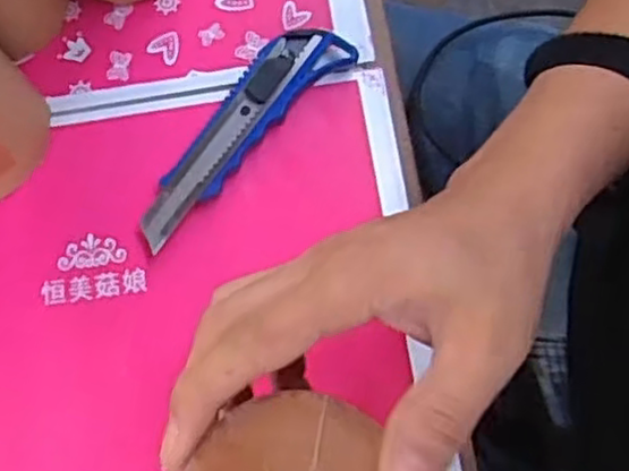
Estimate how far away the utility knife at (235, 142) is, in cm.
45.7
